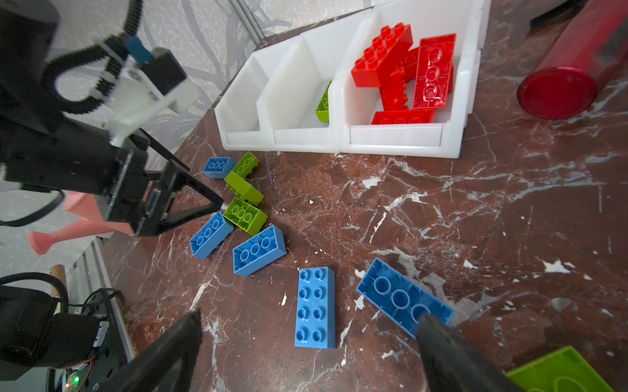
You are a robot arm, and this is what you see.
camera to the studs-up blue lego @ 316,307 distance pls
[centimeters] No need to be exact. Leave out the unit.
20

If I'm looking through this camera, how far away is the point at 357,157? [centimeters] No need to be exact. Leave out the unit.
29

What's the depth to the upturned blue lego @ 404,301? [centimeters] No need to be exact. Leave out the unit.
17

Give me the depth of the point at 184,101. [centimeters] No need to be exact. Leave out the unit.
22

